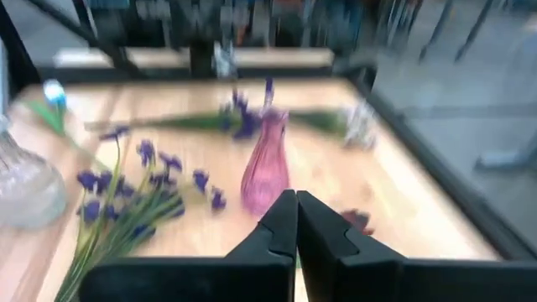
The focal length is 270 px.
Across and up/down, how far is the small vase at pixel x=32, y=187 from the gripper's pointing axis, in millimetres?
272 millimetres left and 84 millimetres down
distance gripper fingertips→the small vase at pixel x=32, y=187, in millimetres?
329 millimetres
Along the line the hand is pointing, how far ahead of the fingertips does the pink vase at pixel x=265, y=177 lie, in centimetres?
20.3 centimetres
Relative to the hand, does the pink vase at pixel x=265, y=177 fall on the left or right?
left
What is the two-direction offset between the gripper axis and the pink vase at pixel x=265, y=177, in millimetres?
16 millimetres left and 89 millimetres down
